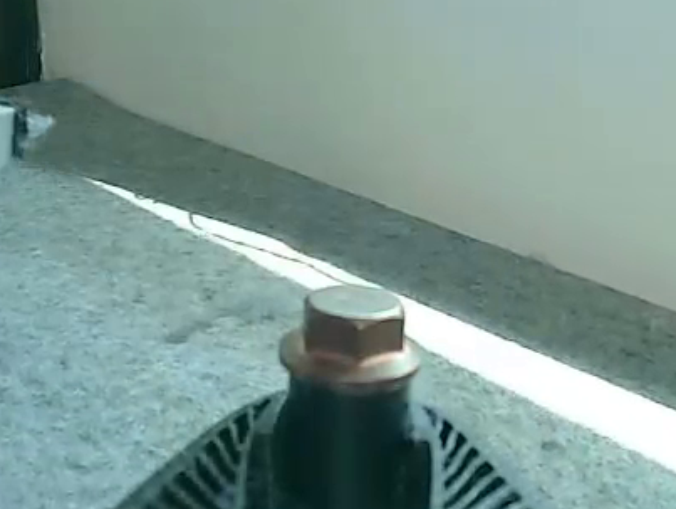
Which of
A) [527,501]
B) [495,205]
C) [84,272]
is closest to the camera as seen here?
[527,501]

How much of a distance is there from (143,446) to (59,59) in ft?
1.803

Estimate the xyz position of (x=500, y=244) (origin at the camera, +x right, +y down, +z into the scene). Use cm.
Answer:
(11.6, -0.7, 53.1)

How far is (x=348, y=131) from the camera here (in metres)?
0.580

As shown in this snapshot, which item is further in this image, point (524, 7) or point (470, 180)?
point (470, 180)

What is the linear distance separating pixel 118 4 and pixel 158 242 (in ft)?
0.991

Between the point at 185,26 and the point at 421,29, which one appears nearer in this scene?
the point at 421,29

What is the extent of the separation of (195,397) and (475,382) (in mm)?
139

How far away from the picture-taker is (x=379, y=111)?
1.828 ft

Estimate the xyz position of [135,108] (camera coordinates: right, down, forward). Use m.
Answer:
(-0.187, -0.135, 0.718)

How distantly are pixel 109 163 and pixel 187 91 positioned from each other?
4.34 inches

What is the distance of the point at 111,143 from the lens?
638mm

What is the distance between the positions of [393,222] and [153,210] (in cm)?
16.8

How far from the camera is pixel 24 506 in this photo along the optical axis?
289mm

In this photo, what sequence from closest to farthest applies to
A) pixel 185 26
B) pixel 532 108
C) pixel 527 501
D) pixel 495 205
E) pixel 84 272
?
pixel 527 501 < pixel 84 272 < pixel 532 108 < pixel 495 205 < pixel 185 26

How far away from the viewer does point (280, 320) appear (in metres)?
0.418

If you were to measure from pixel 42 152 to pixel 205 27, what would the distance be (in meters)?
0.163

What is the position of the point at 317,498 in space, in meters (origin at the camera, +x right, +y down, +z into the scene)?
(-0.003, 0.036, 0.111)

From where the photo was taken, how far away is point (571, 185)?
48.6cm

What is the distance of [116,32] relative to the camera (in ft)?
2.301

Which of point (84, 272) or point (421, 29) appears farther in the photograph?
point (421, 29)

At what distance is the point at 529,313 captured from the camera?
1.474ft

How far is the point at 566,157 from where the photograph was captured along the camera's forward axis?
1.583 feet
